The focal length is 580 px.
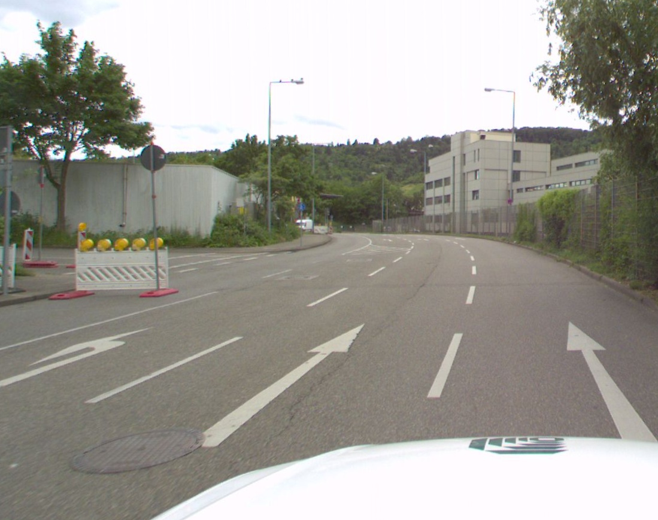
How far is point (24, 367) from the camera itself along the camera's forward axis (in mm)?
7804

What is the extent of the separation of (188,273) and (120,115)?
16085 millimetres

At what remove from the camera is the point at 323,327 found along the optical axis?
357 inches

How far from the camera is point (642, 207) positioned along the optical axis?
11638 mm

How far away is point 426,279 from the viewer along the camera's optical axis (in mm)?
15460

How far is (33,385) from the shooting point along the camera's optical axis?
6845mm

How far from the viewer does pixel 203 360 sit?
290 inches

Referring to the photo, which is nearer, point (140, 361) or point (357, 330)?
point (140, 361)

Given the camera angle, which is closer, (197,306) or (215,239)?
(197,306)

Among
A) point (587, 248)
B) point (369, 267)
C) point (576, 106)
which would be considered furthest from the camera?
point (369, 267)

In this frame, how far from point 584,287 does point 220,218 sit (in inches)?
1165

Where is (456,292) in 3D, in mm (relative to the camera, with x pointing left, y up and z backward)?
(-2812, -720, -12560)

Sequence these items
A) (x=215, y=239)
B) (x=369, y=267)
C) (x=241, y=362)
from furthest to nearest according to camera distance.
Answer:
(x=215, y=239) → (x=369, y=267) → (x=241, y=362)

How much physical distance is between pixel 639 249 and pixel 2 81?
105 feet

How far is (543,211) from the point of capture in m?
27.1

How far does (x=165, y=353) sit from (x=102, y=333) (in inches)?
93.0

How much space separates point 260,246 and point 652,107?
31826mm

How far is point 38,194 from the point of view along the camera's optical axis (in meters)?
37.8

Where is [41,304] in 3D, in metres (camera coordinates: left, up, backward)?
(5.49, -0.83, -14.39)

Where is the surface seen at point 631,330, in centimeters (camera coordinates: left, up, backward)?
(-404, -99, -715)

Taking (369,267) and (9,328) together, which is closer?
(9,328)

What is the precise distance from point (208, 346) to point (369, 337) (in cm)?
197

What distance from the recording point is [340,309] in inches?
427
